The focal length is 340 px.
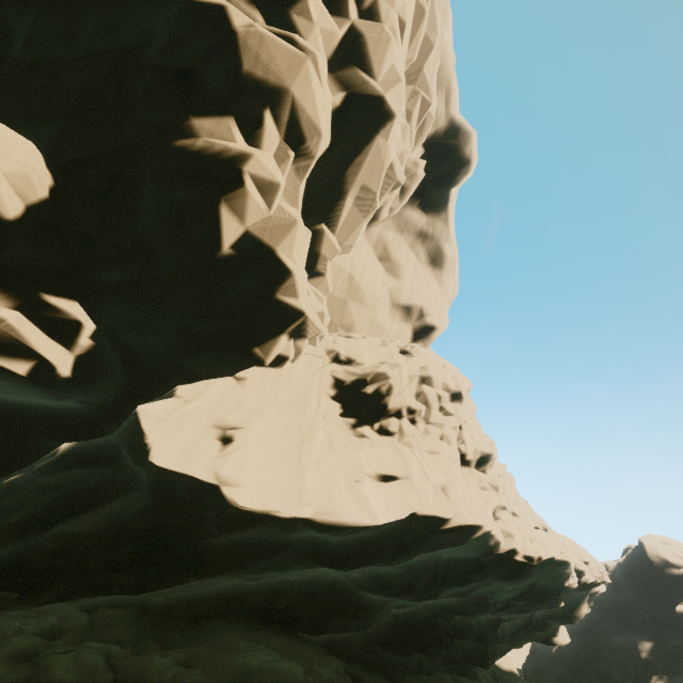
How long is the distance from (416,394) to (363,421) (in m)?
2.63

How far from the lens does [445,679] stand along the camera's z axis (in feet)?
70.1

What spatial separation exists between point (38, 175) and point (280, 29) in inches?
339

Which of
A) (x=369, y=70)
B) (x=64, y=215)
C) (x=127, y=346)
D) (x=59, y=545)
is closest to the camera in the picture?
(x=59, y=545)

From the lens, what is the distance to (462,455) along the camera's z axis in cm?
1245

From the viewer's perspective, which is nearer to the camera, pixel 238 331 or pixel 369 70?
pixel 238 331

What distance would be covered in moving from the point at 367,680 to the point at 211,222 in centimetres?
2131

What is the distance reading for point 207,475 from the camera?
596cm

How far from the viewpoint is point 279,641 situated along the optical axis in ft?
40.1

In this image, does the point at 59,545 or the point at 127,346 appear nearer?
the point at 59,545

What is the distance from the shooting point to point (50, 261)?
28.6 ft

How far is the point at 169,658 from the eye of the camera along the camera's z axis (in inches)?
392

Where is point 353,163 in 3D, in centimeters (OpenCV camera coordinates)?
(53, -766, 1472)

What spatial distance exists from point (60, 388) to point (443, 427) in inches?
474

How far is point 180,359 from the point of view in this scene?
1112 cm

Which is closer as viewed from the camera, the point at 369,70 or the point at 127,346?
the point at 127,346

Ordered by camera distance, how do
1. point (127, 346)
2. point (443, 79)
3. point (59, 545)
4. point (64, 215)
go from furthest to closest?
point (443, 79) → point (127, 346) → point (64, 215) → point (59, 545)

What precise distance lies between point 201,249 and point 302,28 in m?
8.16

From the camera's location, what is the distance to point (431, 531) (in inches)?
316

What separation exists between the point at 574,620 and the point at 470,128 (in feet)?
112

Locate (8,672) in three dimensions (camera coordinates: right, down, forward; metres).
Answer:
(-7.96, 7.91, 8.15)

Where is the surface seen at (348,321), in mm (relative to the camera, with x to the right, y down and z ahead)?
(419, -1191, 20609)

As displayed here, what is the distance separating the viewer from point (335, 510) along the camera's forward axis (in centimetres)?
595
